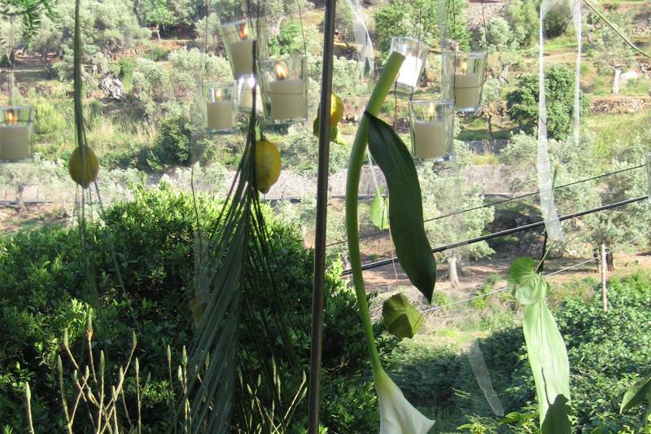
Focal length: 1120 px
the glass candle holder seen at (284, 89) real-world length: 0.09 m.
the glass candle holder seen at (284, 89) or the yellow lemon seen at (267, 164) in front: The yellow lemon.
true width of the lit candle seen at (287, 96): 0.05 m.
viewer distance to the lit candle seen at (287, 96): 1.51 m.
